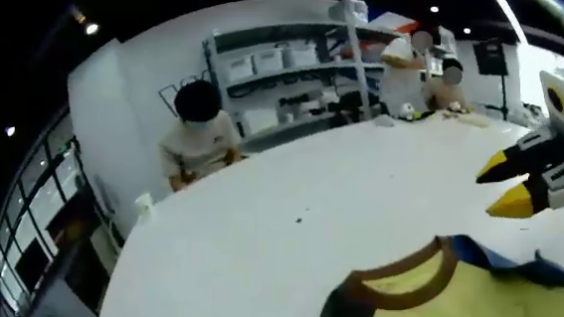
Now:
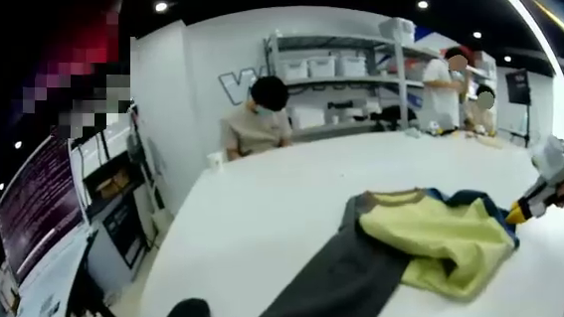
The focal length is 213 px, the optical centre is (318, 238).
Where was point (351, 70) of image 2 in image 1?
[301, 59]
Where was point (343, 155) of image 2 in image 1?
[299, 171]
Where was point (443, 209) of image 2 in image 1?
[485, 287]
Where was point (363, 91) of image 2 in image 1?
[318, 82]
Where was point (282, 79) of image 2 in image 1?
[223, 81]
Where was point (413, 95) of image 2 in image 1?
[372, 79]
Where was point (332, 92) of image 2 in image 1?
[284, 88]
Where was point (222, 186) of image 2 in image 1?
[145, 251]
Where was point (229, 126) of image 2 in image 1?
[167, 150]
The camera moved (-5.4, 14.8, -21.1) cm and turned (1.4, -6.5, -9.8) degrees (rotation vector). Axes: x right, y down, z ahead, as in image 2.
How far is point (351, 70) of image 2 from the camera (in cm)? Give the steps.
Match in image 1: (301, 59)
Lens distortion: too large to triangulate
Estimated depth ≈ 180.7 cm
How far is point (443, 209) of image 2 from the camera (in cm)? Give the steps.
Match in image 1: (485, 287)
Lens distortion: too large to triangulate
Estimated depth ≈ 36.3 cm
